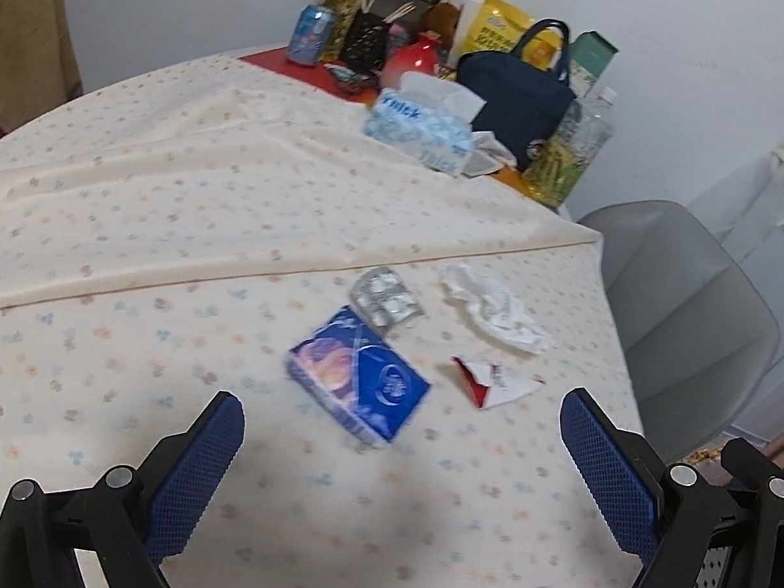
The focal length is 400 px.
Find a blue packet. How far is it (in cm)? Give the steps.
Location: (358, 382)
Endpoints: (313, 334), (404, 423)
Span in pixels = √((404 - 313)² + (423 - 334)²) = 127 px
True span ≈ 7.0 cm
Depth = focal length · true span / span in pixels = 400 · 7.0 / 127 = 22.0 cm
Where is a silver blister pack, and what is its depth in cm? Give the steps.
Location: (386, 296)
Endpoints: (362, 274), (400, 324)
Span in pixels = √((400 - 362)² + (324 - 274)²) = 63 px
True span ≈ 4.2 cm
Depth = focal length · true span / span in pixels = 400 · 4.2 / 63 = 26.7 cm
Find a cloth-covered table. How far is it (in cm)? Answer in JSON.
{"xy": [76, 270], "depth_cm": 17.0}
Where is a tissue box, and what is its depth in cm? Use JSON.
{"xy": [423, 125], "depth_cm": 46.6}
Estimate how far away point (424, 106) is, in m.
0.478
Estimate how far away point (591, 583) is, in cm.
18.3
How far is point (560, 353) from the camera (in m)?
0.346
